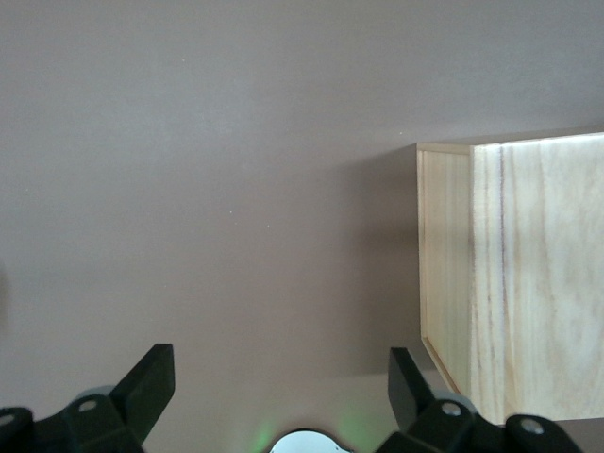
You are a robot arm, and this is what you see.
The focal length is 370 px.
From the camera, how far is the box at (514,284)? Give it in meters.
0.406

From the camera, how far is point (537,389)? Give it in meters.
0.438

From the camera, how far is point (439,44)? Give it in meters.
0.541

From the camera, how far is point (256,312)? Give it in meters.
0.650

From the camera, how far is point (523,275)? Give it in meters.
0.403

